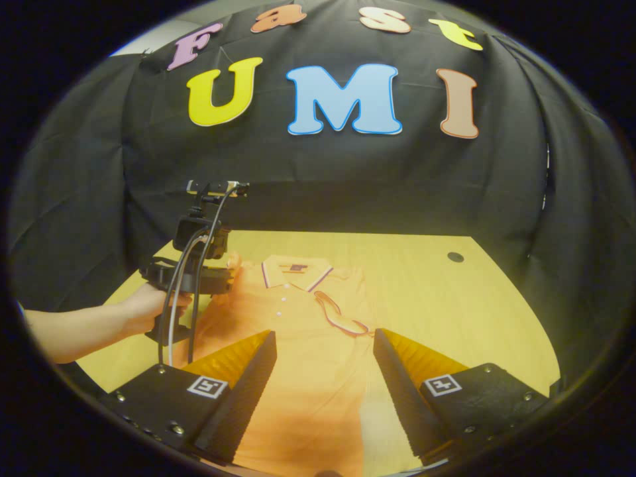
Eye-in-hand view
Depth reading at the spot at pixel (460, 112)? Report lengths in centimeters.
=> 44.3
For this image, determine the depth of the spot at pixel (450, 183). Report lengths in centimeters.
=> 57.1
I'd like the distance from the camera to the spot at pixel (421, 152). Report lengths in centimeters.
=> 54.8
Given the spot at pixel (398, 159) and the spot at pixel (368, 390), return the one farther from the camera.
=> spot at pixel (398, 159)
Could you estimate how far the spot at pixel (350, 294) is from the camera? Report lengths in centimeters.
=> 40.4
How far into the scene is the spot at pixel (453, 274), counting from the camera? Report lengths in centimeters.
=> 44.7
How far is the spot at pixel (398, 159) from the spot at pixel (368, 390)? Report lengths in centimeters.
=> 64.9
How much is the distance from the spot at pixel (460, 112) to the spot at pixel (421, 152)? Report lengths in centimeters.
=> 23.2
